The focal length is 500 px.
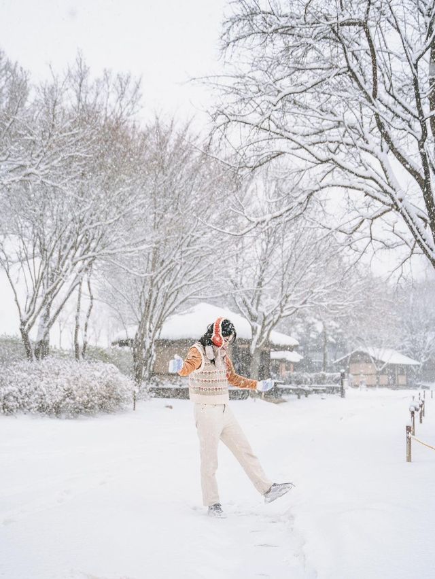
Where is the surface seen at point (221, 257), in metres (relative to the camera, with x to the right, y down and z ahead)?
(0.17, -1.22, 19.22)

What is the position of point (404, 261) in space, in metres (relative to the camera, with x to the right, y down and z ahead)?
(4.01, -0.59, 10.68)

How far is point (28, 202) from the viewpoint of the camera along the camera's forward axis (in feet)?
49.4

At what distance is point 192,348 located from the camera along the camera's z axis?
4.86 m

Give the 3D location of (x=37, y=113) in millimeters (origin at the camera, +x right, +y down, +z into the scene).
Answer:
(-5131, -4996, 14141)

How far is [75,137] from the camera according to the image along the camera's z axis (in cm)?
1288

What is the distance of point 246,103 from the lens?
27.5 ft

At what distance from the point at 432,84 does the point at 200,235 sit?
10540 millimetres

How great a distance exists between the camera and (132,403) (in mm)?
15344

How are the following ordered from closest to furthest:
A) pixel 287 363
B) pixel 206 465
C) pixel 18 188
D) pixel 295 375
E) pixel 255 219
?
1. pixel 206 465
2. pixel 255 219
3. pixel 18 188
4. pixel 295 375
5. pixel 287 363

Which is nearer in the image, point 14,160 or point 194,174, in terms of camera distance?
point 14,160

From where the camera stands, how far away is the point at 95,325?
70.9 meters

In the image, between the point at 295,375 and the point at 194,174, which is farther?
the point at 295,375

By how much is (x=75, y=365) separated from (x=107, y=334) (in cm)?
6583

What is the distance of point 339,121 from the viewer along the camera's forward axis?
8500 millimetres

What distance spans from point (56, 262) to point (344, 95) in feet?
38.4

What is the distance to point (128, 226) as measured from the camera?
1673cm

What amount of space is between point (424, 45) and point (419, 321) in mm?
54536

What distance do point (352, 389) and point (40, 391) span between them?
38804 mm

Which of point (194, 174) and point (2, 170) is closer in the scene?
point (2, 170)

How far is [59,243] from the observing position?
52.1 ft

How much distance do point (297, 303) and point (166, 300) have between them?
20.6ft

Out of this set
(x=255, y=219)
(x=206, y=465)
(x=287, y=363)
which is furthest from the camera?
(x=287, y=363)
